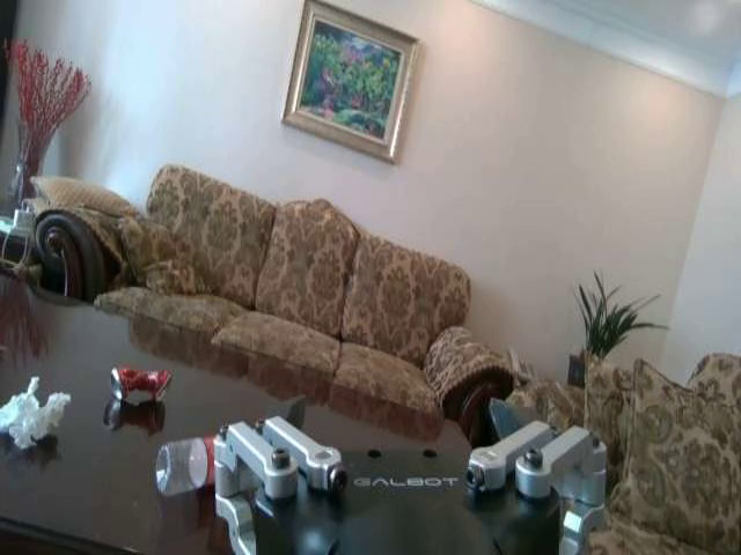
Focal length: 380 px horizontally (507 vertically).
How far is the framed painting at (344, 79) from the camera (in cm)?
255.4
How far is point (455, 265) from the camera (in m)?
2.413
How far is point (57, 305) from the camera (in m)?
1.200
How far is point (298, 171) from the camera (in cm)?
258.9
